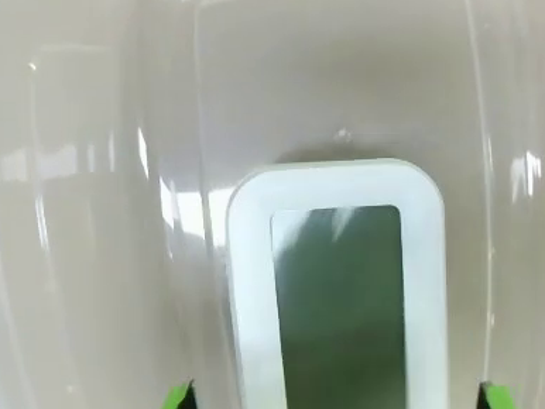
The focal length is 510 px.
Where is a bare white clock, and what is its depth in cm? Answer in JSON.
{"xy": [339, 354], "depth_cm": 16.6}
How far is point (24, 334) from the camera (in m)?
0.231
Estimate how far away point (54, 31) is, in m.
0.197
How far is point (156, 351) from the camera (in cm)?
22.6
